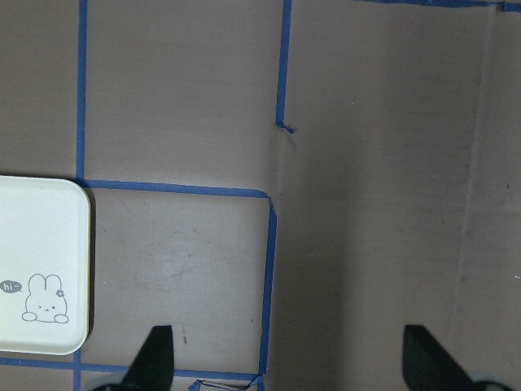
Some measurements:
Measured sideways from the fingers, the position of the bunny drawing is 29 centimeters left.
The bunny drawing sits 48 centimeters from the camera.
